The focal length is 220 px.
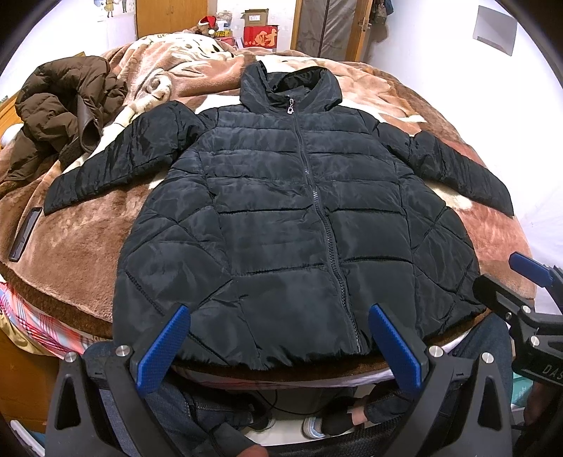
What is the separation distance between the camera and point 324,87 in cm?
44.3

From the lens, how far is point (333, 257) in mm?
242

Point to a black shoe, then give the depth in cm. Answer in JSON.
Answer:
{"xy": [352, 418], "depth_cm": 35.1}

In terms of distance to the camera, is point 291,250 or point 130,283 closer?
point 130,283

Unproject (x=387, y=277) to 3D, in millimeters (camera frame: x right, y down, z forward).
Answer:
(129, 42, 229)

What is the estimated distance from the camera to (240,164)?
13.05 inches

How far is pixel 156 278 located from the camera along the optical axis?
0.186 metres

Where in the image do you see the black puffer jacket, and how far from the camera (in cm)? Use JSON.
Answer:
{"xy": [289, 218], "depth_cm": 27.0}

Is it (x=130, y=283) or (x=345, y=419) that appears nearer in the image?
(x=130, y=283)

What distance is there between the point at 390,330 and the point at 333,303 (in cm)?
12.7

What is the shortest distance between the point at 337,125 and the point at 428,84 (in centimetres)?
166.7

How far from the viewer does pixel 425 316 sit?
0.204 m

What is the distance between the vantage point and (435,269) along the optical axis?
0.785 feet

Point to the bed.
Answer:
(88, 253)

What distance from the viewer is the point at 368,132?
1.369ft

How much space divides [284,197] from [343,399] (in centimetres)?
51.7

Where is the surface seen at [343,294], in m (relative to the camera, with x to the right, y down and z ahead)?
(0.067, 0.055, 0.214)

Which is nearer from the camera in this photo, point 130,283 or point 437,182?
point 130,283

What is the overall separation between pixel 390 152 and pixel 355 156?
111 millimetres

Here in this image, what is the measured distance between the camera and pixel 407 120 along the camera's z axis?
54.5 cm
